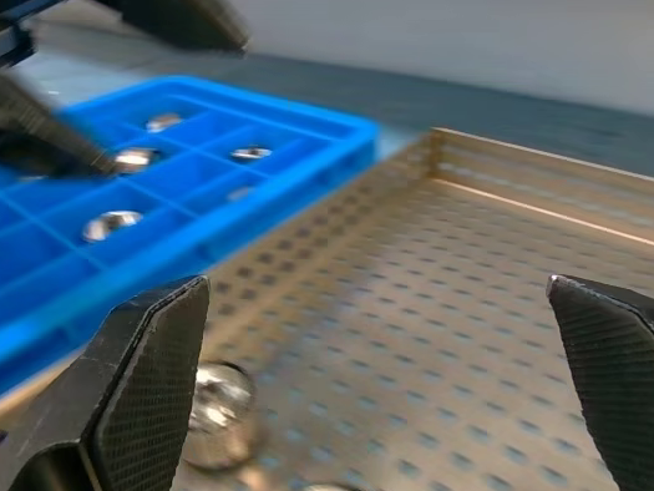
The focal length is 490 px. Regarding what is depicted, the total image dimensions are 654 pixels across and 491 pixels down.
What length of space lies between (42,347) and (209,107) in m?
0.283

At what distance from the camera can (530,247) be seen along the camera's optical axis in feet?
0.972

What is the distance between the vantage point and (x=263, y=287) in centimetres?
26.7

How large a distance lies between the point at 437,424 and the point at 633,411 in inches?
5.25

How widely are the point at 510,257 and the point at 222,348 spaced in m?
0.172

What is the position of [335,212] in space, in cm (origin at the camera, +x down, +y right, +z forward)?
(-2.1, 0.5, 30.2)

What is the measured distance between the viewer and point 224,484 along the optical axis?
0.182 metres

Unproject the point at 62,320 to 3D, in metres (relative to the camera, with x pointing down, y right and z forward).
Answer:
(0.028, -0.099, 0.183)

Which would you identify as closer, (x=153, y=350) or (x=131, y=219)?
(x=153, y=350)

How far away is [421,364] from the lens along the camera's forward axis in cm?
22.6

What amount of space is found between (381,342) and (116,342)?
0.182 m

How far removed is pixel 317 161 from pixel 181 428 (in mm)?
240

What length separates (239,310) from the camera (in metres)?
0.255

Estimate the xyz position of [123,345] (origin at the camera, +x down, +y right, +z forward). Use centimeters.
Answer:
(1.4, -2.8, 6.8)

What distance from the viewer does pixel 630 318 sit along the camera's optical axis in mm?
77

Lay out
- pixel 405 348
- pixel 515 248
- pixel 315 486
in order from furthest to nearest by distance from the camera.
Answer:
pixel 515 248
pixel 405 348
pixel 315 486

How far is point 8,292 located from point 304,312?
0.459 ft

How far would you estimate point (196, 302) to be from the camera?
0.093 metres

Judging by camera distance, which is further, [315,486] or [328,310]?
[328,310]

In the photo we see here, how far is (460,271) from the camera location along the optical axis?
0.281 m

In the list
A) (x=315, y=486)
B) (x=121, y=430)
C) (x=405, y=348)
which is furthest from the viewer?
(x=405, y=348)

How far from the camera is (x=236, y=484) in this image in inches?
7.14

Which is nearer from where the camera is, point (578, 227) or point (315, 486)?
point (315, 486)
